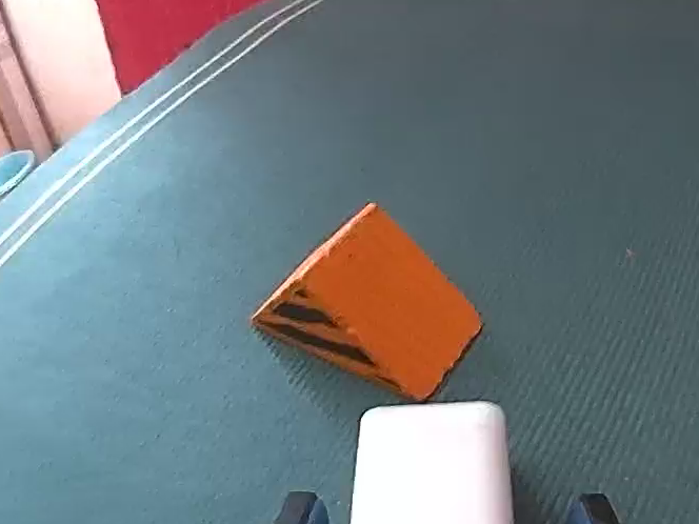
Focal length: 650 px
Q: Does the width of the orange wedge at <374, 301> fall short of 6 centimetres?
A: yes
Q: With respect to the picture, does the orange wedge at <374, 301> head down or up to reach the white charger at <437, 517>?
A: down
